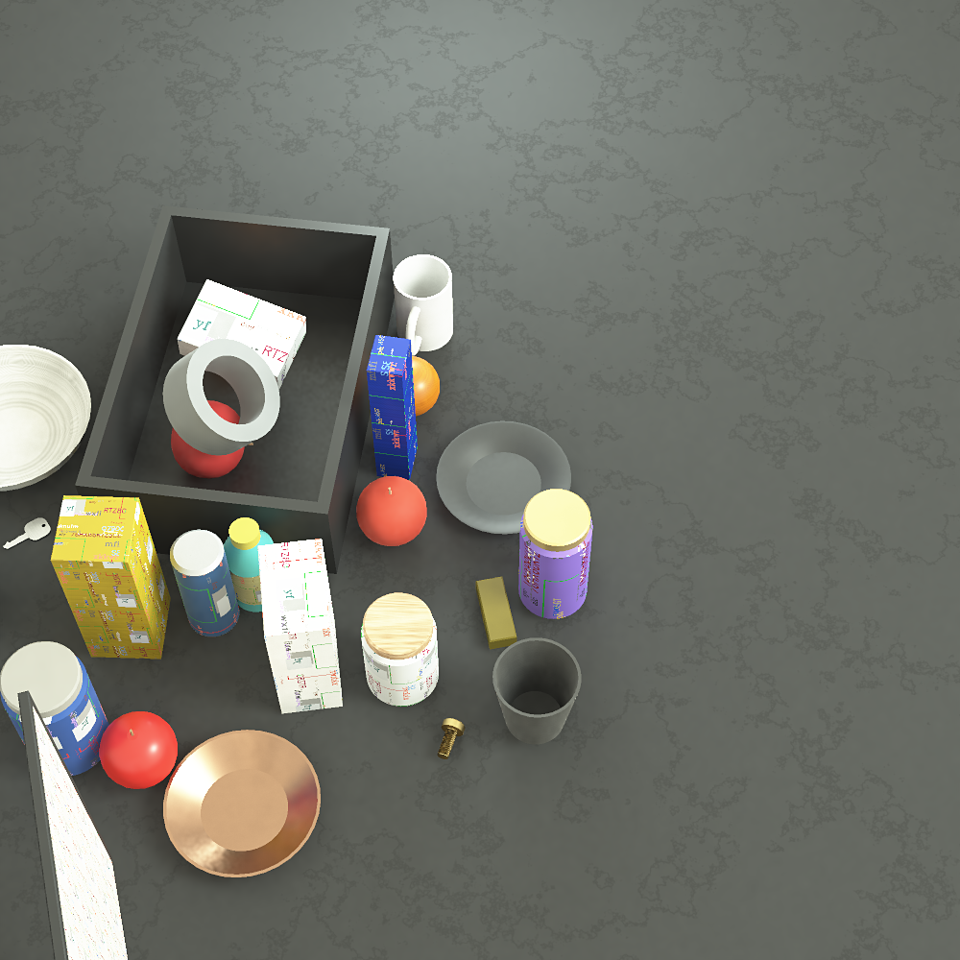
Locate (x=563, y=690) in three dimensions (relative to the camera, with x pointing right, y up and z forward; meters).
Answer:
(0.083, -0.210, 1.728)

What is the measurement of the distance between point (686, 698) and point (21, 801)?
0.667 meters

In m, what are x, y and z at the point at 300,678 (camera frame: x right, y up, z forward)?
(-0.174, -0.193, 1.690)

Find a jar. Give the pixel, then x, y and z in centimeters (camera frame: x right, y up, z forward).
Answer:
(57,700), at (-39.0, -20.3, 160.1)

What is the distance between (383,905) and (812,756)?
0.447 metres

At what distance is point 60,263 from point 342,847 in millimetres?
819

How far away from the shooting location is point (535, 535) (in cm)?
168.8

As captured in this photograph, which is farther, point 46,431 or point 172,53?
point 172,53

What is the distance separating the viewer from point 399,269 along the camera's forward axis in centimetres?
195.0

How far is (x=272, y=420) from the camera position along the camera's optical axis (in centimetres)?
182.9

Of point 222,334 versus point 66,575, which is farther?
point 222,334

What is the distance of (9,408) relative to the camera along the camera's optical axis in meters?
1.953

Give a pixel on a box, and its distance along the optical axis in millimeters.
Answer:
(244,326), 1887 millimeters

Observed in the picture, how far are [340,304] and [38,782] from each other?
929mm

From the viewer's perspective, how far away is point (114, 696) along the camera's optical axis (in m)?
1.761

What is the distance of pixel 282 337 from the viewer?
74.28 inches

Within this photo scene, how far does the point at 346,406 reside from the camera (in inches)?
71.24

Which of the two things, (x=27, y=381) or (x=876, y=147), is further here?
(x=876, y=147)

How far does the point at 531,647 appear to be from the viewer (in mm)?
1702
